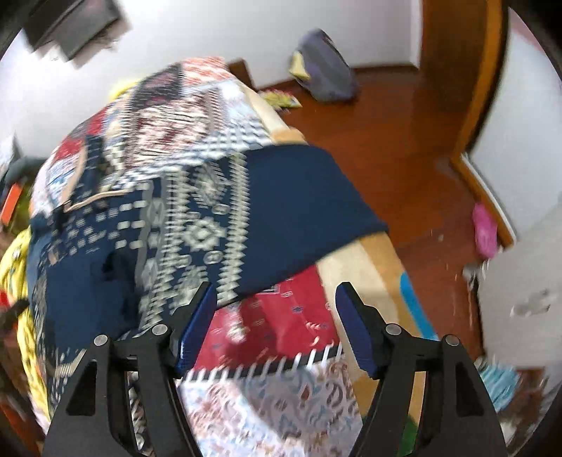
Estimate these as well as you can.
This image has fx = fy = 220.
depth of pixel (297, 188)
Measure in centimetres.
Roughly 21 centimetres.

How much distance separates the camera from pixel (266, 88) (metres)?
Roughly 1.20 metres.

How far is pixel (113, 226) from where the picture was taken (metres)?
Roughly 0.19 metres.

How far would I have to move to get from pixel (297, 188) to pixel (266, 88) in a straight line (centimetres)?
Roughly 134 centimetres.

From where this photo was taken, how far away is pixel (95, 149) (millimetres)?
Roughly 325 millimetres.

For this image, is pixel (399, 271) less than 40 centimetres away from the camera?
Yes.

